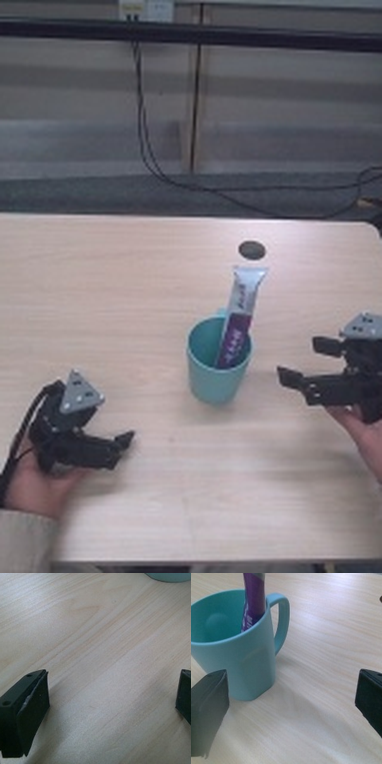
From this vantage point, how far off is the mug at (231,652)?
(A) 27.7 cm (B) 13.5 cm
(B)
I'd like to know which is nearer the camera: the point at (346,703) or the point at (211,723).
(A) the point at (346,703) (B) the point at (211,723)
(B)
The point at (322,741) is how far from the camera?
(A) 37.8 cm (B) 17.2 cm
(B)
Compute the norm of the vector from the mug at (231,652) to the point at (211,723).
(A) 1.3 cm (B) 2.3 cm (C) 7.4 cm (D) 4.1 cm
(C)
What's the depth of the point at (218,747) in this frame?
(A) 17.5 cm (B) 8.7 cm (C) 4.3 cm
(A)
